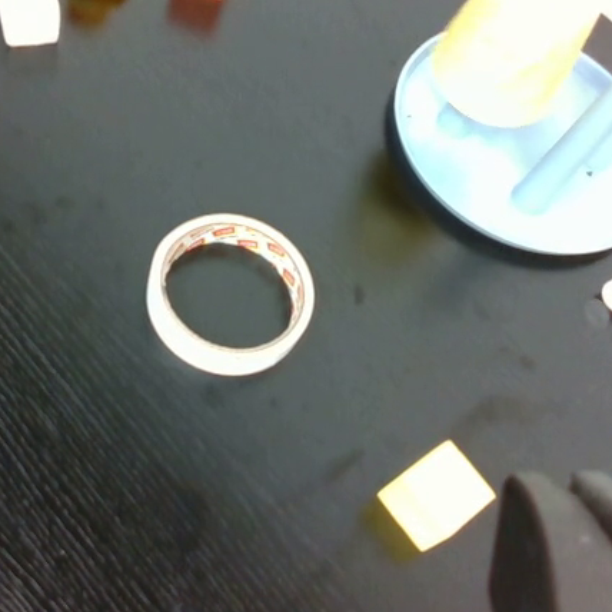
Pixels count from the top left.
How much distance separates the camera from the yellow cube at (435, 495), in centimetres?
42.3 centimetres

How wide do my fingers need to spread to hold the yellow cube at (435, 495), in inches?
1.8 inches

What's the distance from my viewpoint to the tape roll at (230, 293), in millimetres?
496 millimetres

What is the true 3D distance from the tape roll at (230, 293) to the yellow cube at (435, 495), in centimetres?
15.7 centimetres

